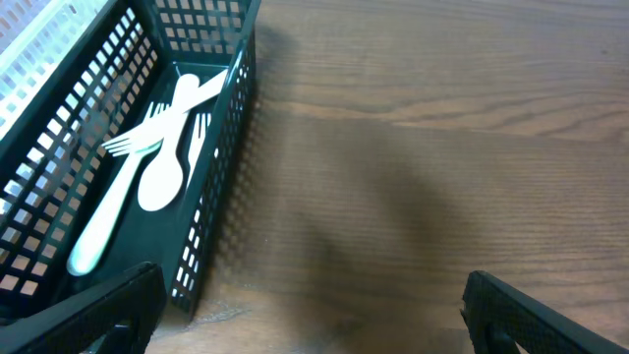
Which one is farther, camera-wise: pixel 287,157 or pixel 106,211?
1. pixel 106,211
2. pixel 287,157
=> 2.
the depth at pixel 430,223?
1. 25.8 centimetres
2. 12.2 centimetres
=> 1.
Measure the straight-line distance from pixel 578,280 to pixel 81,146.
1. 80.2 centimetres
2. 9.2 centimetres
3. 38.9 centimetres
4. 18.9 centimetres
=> 3.
